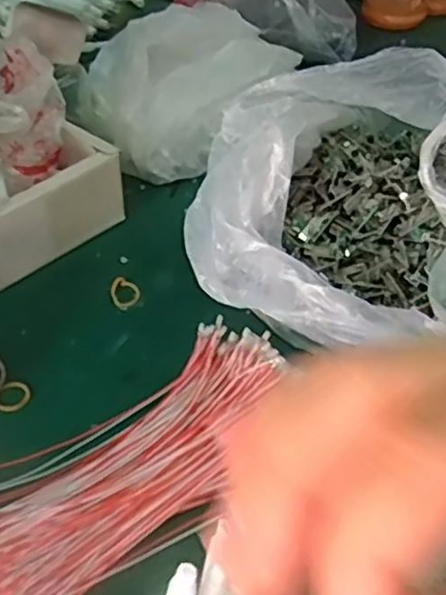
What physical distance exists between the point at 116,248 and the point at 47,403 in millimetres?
153

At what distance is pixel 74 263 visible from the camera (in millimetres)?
512

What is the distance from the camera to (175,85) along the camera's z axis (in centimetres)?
60.1

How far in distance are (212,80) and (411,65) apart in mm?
182

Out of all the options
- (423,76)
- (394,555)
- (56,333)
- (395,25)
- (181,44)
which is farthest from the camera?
(395,25)

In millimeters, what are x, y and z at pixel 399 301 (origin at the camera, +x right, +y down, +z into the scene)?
(112, 2, 439)

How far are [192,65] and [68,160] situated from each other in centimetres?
15.6

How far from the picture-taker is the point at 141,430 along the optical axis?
0.39 meters

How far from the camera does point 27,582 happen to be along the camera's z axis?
313 mm

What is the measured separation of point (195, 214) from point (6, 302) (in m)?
0.15

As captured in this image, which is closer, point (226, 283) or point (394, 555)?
point (394, 555)

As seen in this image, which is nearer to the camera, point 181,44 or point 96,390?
point 96,390

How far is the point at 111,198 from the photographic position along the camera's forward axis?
1.678ft

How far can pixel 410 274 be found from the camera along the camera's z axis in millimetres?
453

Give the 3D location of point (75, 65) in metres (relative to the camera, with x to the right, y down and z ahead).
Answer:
(-0.134, -0.210, 0.598)

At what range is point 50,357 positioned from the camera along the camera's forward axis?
43.5 cm

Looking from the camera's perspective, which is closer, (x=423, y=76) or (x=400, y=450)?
(x=400, y=450)

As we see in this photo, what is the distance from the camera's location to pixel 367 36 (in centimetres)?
89.5

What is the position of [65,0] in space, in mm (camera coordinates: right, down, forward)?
(-193, -364, 801)

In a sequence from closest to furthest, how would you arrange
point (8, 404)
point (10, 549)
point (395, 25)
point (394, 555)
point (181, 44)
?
point (394, 555)
point (10, 549)
point (8, 404)
point (181, 44)
point (395, 25)

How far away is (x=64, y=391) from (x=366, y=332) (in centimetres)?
18.4

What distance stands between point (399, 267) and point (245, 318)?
4.76 inches

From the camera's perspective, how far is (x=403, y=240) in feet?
1.62
